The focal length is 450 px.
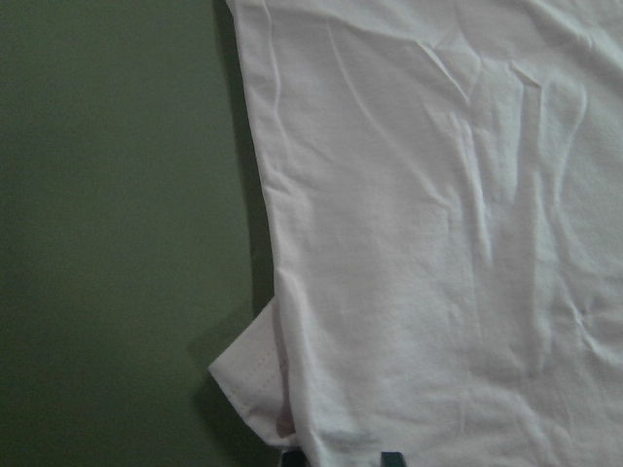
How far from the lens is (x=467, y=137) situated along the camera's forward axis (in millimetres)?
206

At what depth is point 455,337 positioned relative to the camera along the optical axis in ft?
0.601

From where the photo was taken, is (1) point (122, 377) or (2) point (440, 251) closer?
(1) point (122, 377)

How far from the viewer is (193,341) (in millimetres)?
169

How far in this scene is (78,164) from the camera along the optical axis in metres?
0.178

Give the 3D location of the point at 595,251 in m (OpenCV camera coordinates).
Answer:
(0.127, 0.007, 0.203)

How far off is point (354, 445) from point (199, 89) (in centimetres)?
15.5

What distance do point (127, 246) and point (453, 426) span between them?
0.471ft

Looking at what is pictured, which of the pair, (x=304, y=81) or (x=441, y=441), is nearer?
(x=441, y=441)

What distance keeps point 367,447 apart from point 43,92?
7.41 inches

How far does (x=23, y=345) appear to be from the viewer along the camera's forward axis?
0.160 meters

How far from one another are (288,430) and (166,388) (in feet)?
0.152

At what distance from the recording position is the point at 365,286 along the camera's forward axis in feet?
0.595

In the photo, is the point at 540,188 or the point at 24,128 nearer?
the point at 24,128

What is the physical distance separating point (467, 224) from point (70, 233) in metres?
0.161

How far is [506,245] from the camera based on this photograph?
196 mm

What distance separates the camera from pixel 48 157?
0.177 metres

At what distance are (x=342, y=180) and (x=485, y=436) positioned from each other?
11.7 cm

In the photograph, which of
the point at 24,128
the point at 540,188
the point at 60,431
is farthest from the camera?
the point at 540,188

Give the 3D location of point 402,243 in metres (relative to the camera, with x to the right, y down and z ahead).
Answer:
(0.038, 0.003, 0.188)

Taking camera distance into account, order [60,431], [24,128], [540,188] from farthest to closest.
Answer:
[540,188]
[24,128]
[60,431]

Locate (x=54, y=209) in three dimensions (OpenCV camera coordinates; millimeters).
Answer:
(-98, -10, 173)

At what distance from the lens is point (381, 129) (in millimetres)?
200
